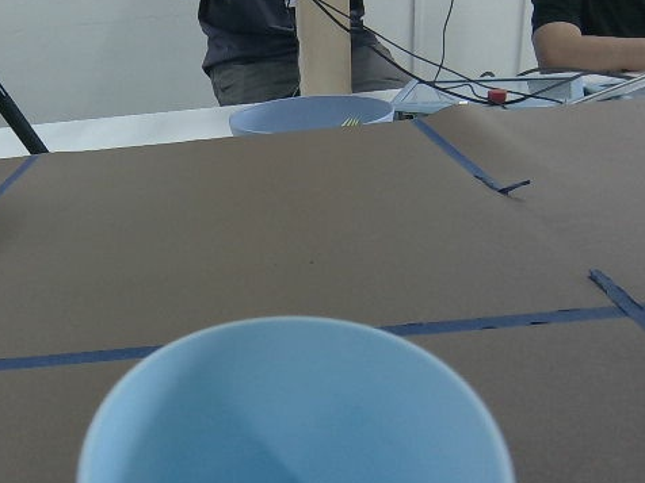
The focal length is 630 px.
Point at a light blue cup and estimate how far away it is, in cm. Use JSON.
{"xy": [273, 452], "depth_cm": 17.5}
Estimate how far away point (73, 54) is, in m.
2.403
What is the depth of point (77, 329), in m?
0.332
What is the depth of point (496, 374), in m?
0.266
